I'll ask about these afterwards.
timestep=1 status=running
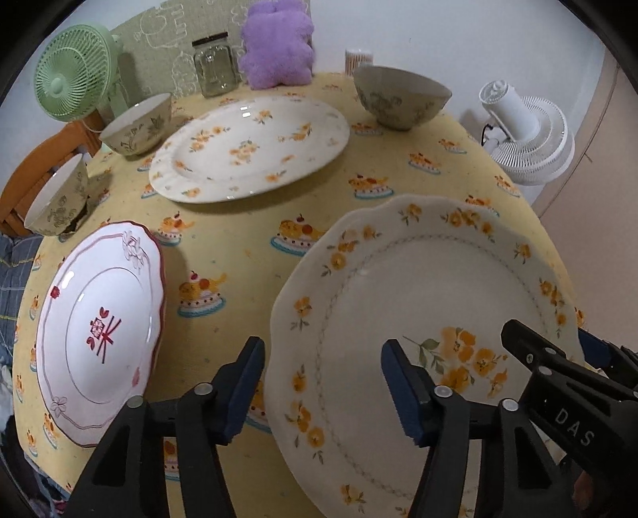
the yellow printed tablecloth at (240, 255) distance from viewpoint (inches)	6.6
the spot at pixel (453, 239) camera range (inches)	6.0
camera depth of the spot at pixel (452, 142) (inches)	10.1
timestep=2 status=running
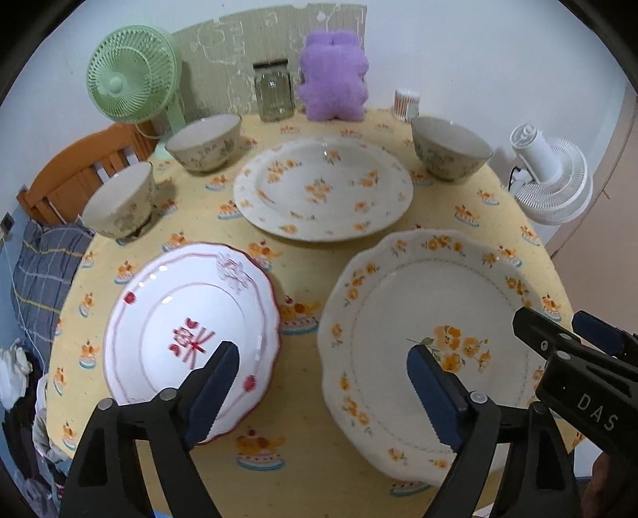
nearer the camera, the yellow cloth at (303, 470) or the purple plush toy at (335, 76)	yellow cloth
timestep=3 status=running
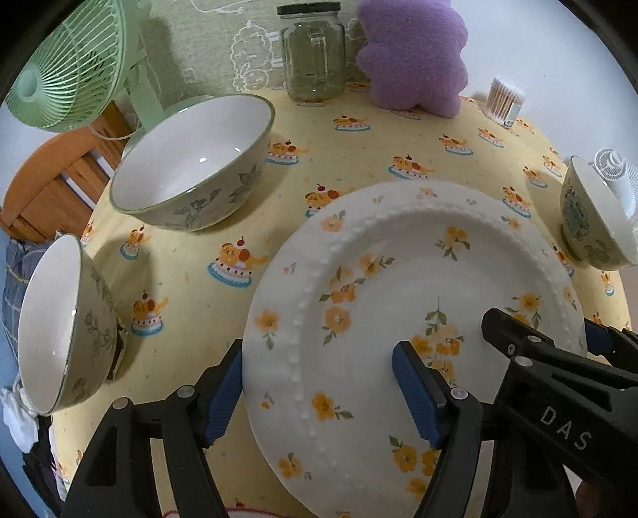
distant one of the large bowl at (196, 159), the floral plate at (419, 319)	large bowl
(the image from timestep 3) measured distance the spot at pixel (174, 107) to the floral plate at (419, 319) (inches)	16.1
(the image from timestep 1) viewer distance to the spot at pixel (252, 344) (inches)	3.9
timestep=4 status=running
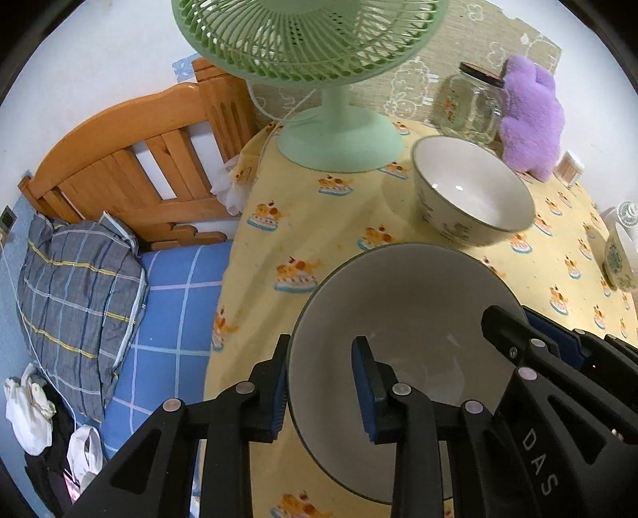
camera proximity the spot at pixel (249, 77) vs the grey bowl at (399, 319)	grey bowl at (399, 319)
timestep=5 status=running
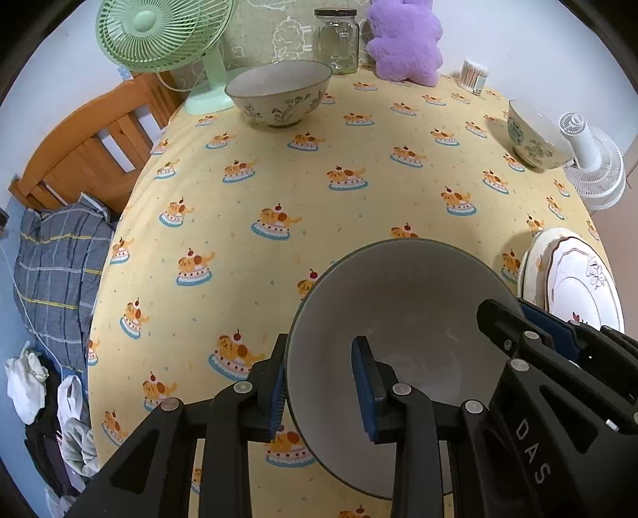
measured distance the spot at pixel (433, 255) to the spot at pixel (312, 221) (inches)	4.5
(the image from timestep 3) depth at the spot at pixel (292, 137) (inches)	8.4
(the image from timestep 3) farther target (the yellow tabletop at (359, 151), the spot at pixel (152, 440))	yellow tabletop at (359, 151)
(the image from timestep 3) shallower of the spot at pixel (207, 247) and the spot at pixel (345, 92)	spot at pixel (207, 247)
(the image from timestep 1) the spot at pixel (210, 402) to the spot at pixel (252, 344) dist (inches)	1.4
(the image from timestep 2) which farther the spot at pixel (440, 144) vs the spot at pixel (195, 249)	spot at pixel (440, 144)
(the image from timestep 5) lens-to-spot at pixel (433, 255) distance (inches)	4.6
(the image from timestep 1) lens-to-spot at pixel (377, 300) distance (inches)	5.4
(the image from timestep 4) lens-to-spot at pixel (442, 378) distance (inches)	5.0
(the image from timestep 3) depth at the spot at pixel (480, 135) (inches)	8.6
